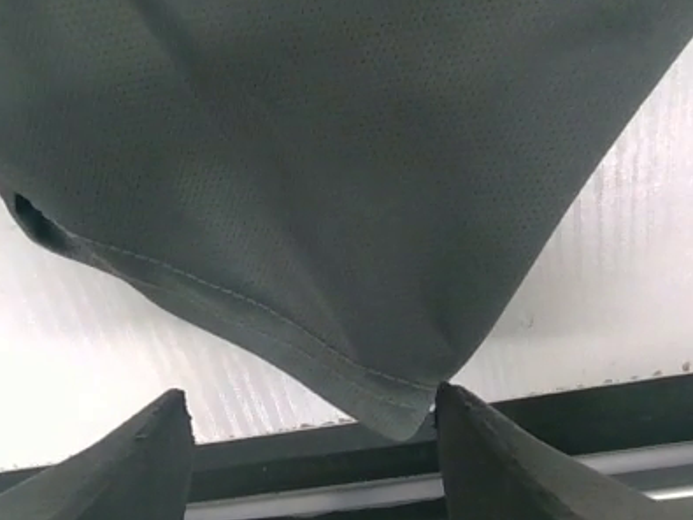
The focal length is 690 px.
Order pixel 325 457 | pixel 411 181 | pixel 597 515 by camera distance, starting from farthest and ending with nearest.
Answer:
pixel 325 457
pixel 411 181
pixel 597 515

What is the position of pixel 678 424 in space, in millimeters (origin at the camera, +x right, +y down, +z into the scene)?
(87, 43, 178)

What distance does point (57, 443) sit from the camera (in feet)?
0.607

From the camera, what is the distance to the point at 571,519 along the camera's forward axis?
2.94 inches

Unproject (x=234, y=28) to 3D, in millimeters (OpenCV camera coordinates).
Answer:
(-21, -43, 132)

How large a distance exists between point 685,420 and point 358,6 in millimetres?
132

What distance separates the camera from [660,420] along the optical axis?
177 millimetres

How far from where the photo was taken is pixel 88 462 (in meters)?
0.097

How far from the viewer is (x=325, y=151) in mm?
144

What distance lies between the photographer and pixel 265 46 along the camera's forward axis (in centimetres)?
13.4

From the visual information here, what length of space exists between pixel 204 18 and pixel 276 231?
0.045m

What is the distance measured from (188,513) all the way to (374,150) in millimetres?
125

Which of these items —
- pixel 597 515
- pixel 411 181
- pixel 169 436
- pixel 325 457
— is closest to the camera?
pixel 597 515

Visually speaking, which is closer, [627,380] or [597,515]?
[597,515]

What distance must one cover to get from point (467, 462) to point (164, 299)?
0.079 m

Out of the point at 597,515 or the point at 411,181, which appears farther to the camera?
the point at 411,181

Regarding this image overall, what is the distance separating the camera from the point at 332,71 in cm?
13.6

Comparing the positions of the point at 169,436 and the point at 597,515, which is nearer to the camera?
the point at 597,515

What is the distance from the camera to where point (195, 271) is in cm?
15.3

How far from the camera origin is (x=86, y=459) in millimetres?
98

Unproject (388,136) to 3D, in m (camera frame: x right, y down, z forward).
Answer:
(0.008, -0.025, 0.142)

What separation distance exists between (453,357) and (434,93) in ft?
0.205
